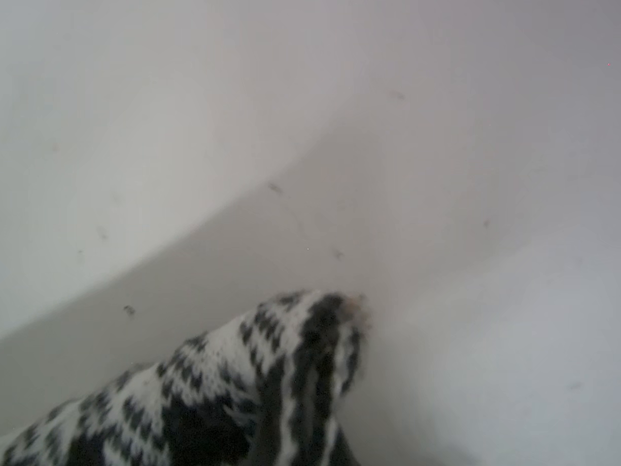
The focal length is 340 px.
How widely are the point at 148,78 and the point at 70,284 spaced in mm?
103

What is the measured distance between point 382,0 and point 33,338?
0.733 feet

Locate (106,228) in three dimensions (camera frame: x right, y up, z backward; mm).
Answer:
(-98, 2, -159)

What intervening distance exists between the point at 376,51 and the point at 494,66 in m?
0.04

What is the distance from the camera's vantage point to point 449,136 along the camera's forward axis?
120 mm

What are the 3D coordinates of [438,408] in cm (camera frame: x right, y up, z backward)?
(4.5, -5.8, -12.8)

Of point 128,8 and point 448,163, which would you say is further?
point 128,8

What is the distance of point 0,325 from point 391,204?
21.6 cm

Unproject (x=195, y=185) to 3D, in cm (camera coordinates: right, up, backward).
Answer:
(-5.0, 2.0, -14.6)

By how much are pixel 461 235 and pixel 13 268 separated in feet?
0.72

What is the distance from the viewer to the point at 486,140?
11.8cm

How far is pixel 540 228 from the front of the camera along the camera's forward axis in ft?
0.38

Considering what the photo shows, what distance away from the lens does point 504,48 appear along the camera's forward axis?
0.12 m

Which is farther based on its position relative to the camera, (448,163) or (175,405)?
(448,163)

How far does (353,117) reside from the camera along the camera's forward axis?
0.13 meters

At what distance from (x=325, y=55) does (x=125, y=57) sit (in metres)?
0.10

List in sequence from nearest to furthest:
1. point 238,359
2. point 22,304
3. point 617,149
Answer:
point 238,359 < point 617,149 < point 22,304

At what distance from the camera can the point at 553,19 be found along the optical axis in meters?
0.11

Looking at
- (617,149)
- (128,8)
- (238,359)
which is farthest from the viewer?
(128,8)

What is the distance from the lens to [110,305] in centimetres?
16.0

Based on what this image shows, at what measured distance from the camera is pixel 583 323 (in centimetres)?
11.4

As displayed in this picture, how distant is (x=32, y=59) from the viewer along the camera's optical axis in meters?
0.17

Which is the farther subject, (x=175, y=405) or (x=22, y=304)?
(x=22, y=304)
